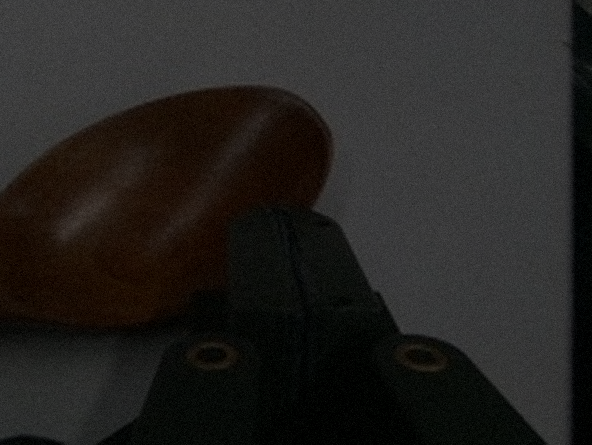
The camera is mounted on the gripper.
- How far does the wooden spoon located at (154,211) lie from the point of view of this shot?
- 9.6 centimetres
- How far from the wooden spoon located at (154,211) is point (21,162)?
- 4.4 centimetres
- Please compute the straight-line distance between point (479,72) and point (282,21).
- 5.4 centimetres
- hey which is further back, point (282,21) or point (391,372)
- Point (282,21)
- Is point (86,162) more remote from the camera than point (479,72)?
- No
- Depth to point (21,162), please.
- 12.1 centimetres
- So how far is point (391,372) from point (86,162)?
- 5.8 centimetres
